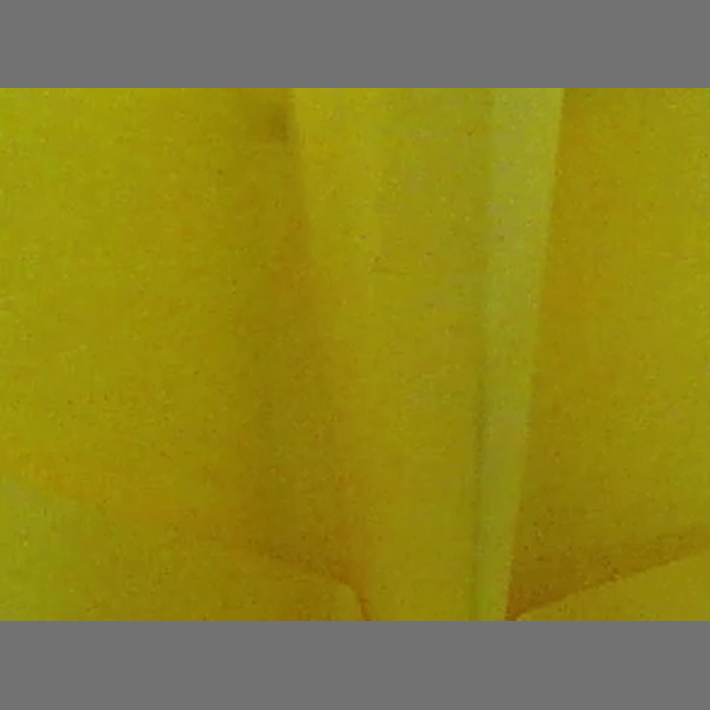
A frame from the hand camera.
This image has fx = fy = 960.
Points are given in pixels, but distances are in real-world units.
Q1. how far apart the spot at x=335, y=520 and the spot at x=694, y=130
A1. 0.059 m

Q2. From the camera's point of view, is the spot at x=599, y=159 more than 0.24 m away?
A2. No

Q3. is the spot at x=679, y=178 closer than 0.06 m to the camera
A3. No

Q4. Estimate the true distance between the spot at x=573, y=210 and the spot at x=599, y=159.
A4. 0.007 m

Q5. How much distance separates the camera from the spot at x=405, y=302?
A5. 0.100 m

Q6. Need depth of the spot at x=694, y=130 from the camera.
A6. 0.106 m

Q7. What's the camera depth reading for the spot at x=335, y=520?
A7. 0.101 m

